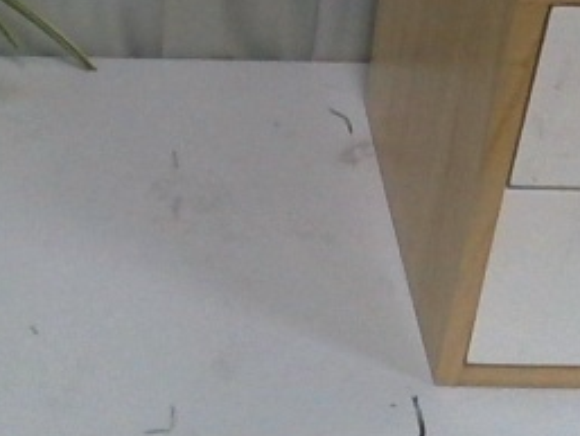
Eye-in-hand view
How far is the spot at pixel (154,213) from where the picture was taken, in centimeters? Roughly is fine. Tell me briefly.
Approximately 54 cm.
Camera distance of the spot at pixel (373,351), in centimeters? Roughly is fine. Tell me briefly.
It's about 46 cm away.
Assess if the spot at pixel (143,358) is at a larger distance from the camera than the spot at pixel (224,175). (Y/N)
N
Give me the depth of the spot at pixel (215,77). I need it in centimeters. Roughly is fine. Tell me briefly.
Around 68 cm.
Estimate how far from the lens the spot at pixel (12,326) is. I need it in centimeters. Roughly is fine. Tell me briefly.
Its depth is about 46 cm.
